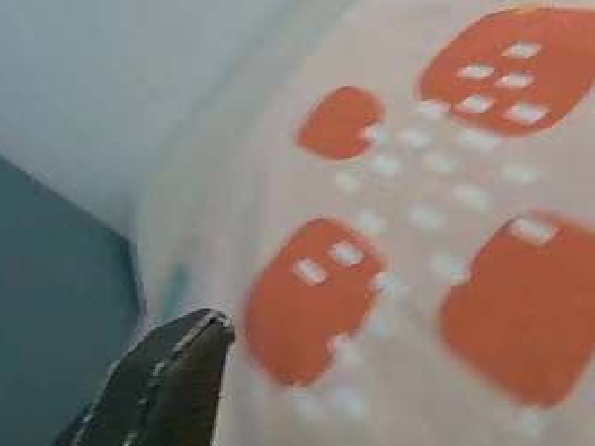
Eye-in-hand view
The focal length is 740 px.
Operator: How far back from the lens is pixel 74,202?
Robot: 79.8 centimetres
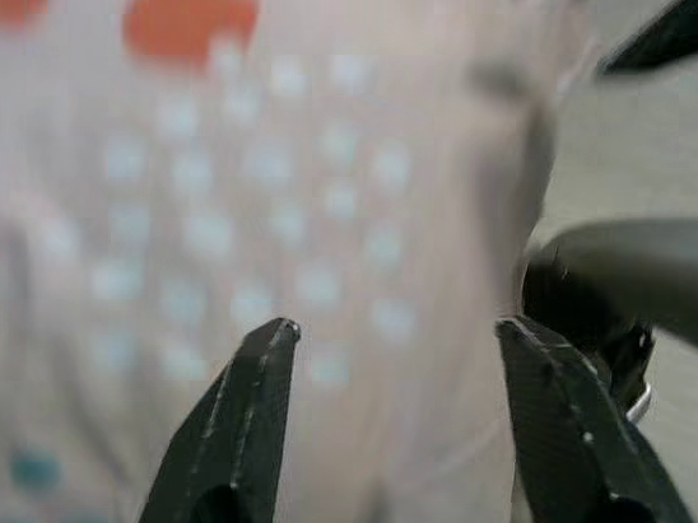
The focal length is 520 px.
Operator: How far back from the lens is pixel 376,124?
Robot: 22.4 centimetres
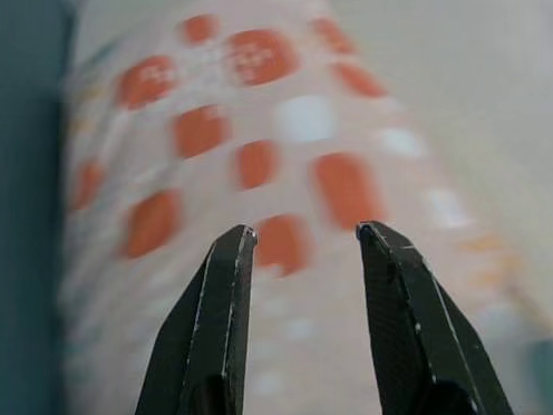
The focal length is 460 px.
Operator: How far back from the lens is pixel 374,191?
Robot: 34.8 centimetres
